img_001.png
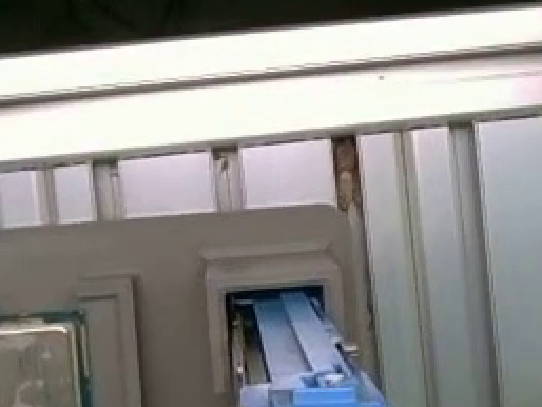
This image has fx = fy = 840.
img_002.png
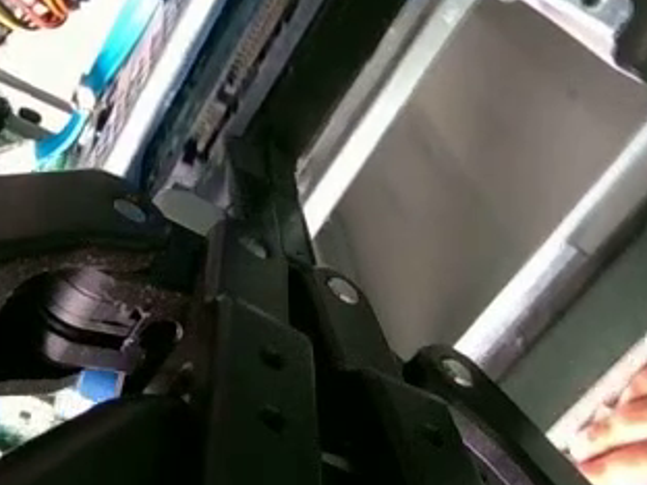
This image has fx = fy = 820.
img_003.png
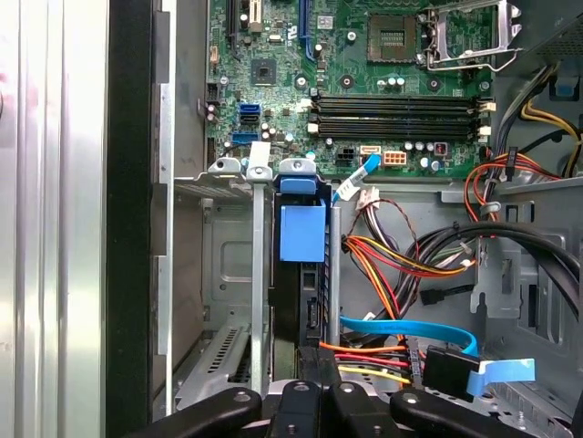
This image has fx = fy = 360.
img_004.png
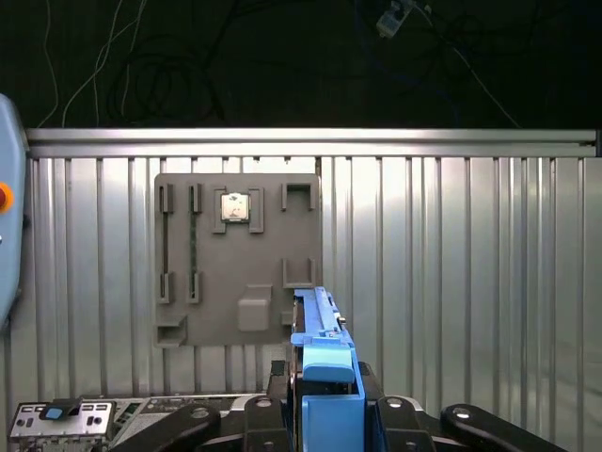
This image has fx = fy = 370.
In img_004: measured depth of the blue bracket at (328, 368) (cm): 12.4
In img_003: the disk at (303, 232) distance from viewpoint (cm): 16.9
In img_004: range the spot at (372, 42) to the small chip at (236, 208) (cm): 110.6
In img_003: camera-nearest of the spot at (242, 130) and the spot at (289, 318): spot at (289, 318)
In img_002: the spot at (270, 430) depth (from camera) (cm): 8.3
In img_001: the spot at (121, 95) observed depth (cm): 27.4
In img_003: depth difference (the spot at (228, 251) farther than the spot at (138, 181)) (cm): 17.1
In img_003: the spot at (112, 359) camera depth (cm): 15.4
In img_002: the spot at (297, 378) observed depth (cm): 9.3
